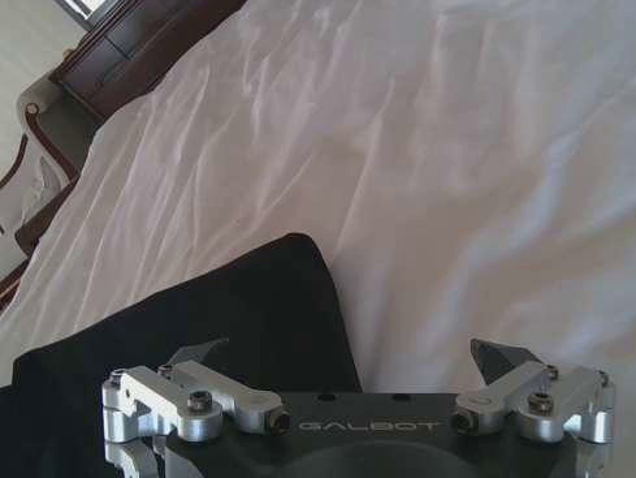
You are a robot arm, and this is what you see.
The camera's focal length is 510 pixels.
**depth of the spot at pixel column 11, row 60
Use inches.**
about 126.5 in

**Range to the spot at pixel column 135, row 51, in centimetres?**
about 285.3 cm

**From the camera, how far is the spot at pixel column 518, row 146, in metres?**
about 0.313 m

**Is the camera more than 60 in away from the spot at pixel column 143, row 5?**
yes

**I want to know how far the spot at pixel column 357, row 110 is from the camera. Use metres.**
about 0.487 m

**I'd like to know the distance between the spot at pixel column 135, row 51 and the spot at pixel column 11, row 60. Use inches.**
about 38.8 in

